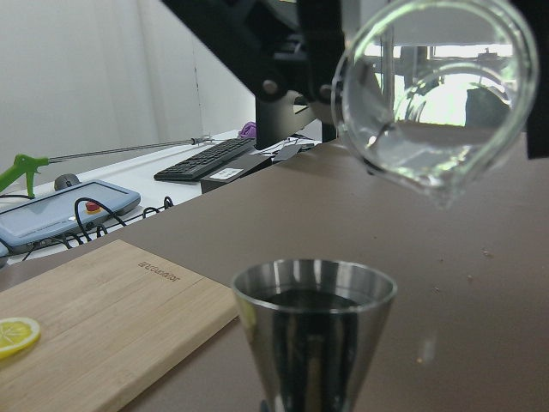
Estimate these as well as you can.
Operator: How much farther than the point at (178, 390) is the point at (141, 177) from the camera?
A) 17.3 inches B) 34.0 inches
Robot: B
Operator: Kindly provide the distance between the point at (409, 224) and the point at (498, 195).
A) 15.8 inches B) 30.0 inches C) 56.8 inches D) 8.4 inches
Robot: D
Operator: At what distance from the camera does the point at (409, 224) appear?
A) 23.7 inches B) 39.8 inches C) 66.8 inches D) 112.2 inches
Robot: A
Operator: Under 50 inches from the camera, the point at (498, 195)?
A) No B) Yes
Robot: B
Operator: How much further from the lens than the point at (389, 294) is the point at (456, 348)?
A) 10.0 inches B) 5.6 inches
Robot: A
